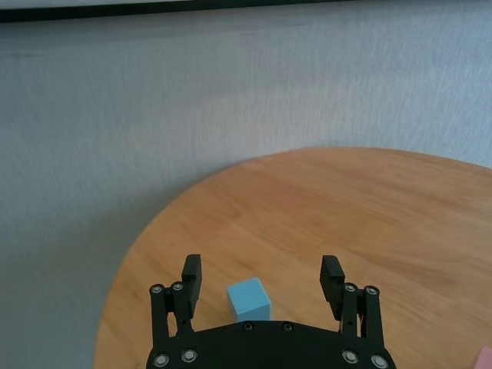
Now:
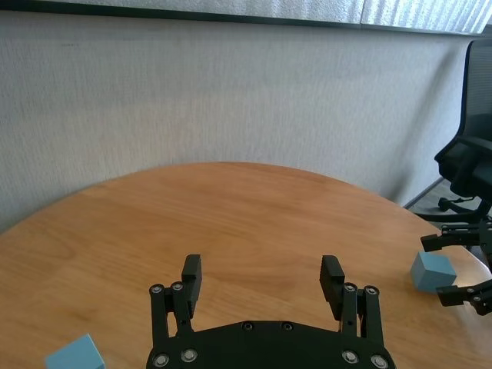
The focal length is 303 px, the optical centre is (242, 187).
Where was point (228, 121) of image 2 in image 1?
[384, 106]
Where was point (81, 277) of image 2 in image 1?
[244, 233]
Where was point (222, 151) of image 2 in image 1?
[372, 137]
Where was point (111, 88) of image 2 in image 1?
[278, 71]
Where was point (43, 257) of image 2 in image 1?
[215, 213]
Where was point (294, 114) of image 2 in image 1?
[465, 99]
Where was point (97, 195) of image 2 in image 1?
[254, 168]
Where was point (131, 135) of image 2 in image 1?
[288, 116]
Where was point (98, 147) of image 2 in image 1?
[260, 126]
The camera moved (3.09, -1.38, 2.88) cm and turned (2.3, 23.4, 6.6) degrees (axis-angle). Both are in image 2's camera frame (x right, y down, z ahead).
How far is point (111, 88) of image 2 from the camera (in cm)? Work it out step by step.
In image 1: (278, 71)
Lens distortion: small
Corrected for the turn = (278, 71) rotated by (-2.3, -23.4, -6.6) degrees = (139, 84)
Shift in x = 139 − 111 = 28 px
Pixels from centre = 139 − 242 = -103 px
Depth = (focal length × move right − pixels from centre × move ahead) / shift = (303 × 3.09 − (-103) × 2.88) / 28 = (936.27 − (-296.64)) / 28 = 1232.91 / 28 = 44.0 cm
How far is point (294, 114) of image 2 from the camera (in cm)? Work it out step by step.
In image 1: (465, 99)
Lens distortion: small
Corrected for the turn = (465, 99) rotated by (-2.3, -23.4, -6.6) degrees = (302, 112)
Shift in x = 302 − 294 = 8 px, too small to triangulate
Depth ≈ 76.0 cm
